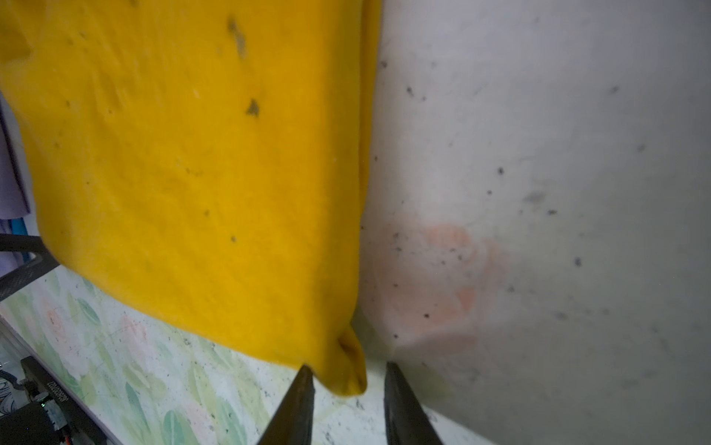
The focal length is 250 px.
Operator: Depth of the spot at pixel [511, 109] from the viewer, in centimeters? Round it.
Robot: 6 cm.
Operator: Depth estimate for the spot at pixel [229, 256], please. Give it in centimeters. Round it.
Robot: 9 cm.
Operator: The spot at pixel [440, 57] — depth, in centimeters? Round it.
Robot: 7 cm.
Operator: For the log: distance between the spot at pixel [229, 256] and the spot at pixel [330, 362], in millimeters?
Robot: 50 mm.
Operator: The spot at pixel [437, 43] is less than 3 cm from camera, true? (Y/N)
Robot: N.
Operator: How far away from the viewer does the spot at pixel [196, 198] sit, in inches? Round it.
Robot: 4 in.
